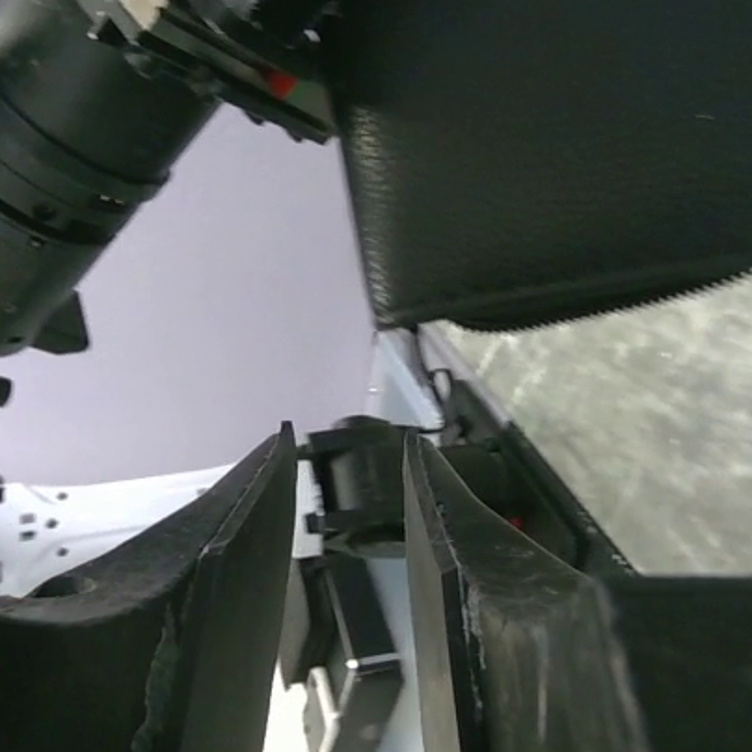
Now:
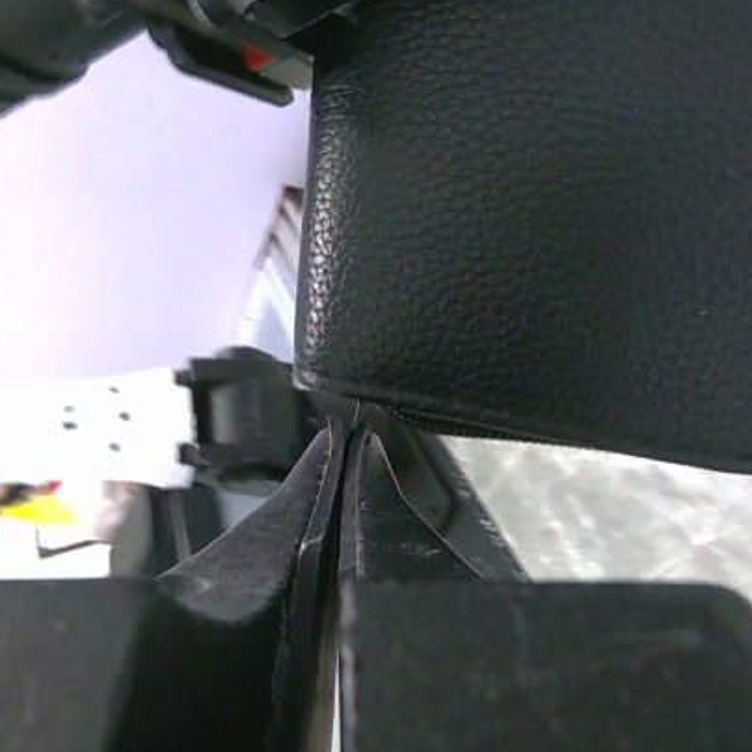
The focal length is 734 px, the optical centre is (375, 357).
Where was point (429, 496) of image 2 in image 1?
[556, 537]
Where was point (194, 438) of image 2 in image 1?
[319, 507]
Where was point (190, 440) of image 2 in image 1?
[315, 509]
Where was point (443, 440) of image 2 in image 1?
[564, 479]
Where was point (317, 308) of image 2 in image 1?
moved
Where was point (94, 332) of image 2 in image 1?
[234, 426]
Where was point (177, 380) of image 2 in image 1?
[299, 454]
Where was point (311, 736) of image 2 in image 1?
on the gripper
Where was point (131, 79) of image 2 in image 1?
[235, 194]
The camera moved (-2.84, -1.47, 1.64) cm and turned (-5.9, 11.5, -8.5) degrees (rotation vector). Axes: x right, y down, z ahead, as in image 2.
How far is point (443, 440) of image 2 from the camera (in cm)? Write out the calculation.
Same point in image 1: (564, 479)
Lens distortion: small
Corrected for the turn = (564, 479) rotated by (5.9, -11.5, 8.5) degrees = (398, 415)
Parallax in x = 398 - 443 = -45 px
Pixels from centre = 398 - 375 = 23 px
Depth = (focal length * move right - pixels from centre * move ahead) / parallax = (734 * (-2.84) - 23 * 1.64) / (-45) = (-2084.56 - 37.72) / (-45) = -2122.28 / (-45) = 47.2 cm
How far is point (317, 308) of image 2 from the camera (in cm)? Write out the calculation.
Same point in image 1: it moved, so can't triangulate
Depth ~ 13.3 cm
